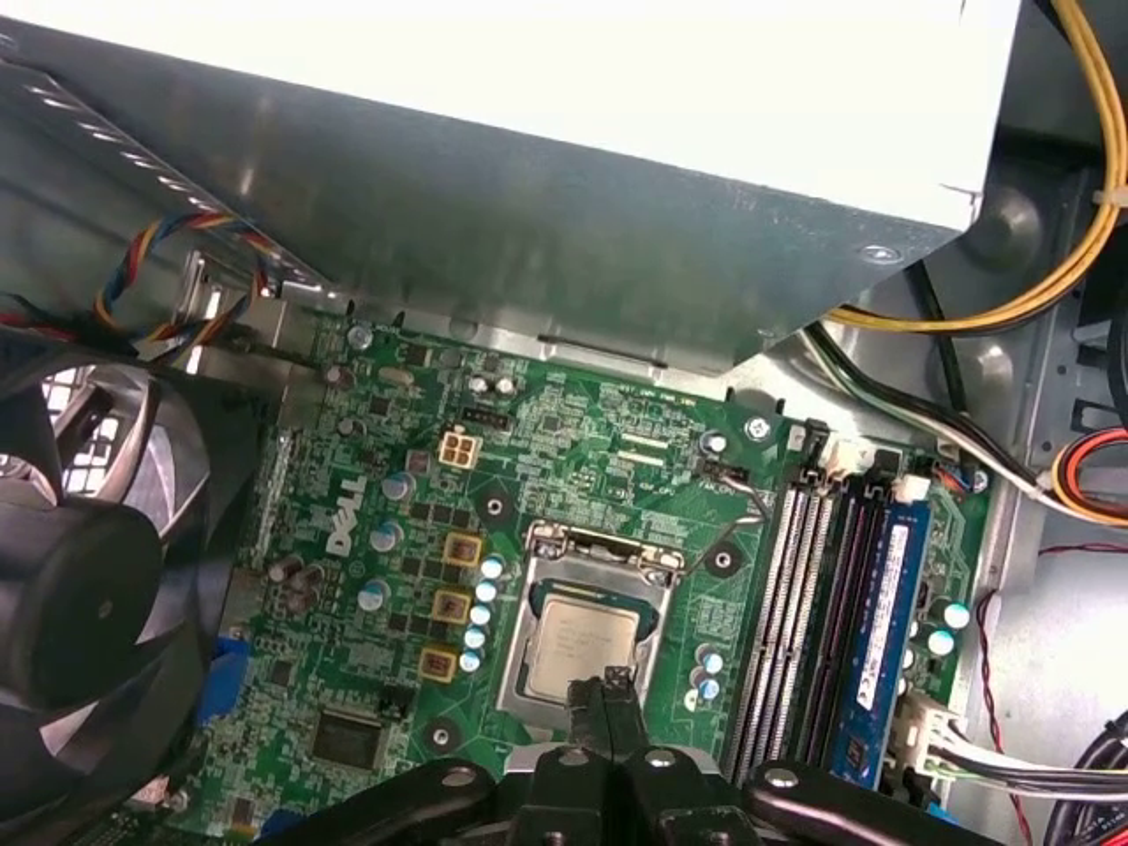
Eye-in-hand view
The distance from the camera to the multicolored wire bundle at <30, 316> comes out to 13.8 cm.
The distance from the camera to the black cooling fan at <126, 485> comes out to 14.9 cm.
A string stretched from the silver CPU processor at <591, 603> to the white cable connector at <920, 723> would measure 10.2 cm.
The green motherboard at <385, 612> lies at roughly 22.6 cm from the camera.
